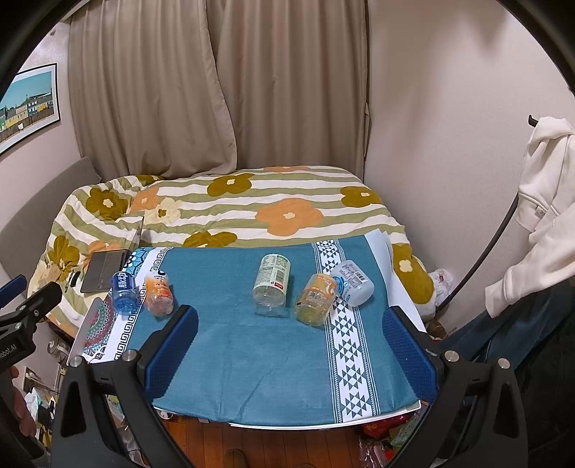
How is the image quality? The scene is evenly lit and mostly in sharp focus.
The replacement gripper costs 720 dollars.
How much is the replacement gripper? 720 dollars
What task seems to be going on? A gripper seems to be about to pick up or arrange cups on a table.
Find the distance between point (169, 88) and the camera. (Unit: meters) 1.003 meters.
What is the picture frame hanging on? The left wall
